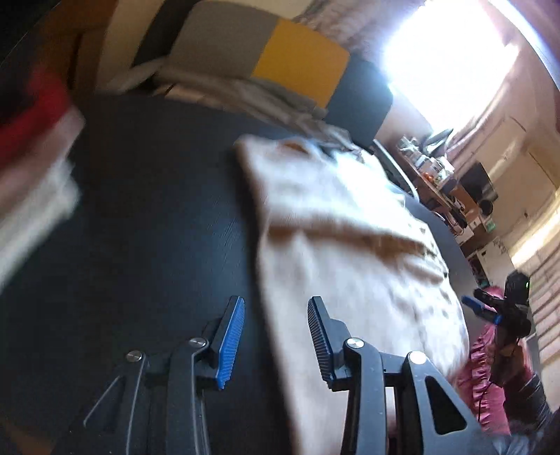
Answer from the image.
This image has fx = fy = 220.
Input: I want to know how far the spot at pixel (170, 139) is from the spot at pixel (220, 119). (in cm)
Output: about 14.3 centimetres
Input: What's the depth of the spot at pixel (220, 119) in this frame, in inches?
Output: about 14.8 inches
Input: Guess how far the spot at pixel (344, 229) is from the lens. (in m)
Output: about 0.268 metres
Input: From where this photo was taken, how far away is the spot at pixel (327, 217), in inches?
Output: about 10.2 inches
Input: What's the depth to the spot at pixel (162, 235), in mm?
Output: about 187 millimetres
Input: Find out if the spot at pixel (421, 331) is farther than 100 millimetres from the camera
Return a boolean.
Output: true
